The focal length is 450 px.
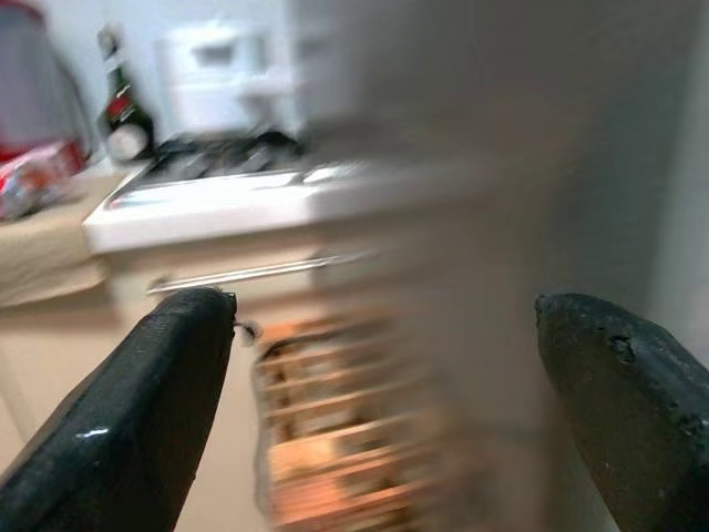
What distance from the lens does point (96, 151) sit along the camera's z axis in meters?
0.916

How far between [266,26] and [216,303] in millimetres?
985

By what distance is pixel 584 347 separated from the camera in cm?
8.2

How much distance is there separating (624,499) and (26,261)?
1.817 ft

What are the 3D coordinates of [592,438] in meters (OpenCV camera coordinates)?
(0.043, 0.032, 0.080)

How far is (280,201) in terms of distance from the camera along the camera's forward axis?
525mm

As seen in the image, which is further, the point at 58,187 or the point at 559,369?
the point at 58,187

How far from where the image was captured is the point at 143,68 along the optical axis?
0.900 metres

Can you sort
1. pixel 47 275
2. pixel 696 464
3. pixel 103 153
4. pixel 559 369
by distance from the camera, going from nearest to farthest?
pixel 696 464 < pixel 559 369 < pixel 47 275 < pixel 103 153

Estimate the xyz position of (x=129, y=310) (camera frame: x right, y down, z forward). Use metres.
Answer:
(-0.268, 0.061, 0.534)

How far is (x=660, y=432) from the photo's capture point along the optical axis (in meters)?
0.063

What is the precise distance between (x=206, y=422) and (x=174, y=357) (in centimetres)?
2.4

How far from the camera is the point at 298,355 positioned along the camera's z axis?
1.779 ft

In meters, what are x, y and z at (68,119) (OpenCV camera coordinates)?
(-0.525, -0.259, 0.824)

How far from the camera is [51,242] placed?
0.470m

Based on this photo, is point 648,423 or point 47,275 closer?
point 648,423

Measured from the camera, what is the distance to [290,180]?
542mm

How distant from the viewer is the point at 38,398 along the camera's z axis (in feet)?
1.789

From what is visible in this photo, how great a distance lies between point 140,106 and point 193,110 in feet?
0.555

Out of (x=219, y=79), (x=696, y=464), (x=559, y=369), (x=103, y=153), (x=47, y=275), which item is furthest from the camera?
(x=103, y=153)

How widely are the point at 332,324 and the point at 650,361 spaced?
0.473m

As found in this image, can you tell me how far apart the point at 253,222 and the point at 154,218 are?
0.352 ft

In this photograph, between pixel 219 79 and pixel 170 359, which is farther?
pixel 219 79
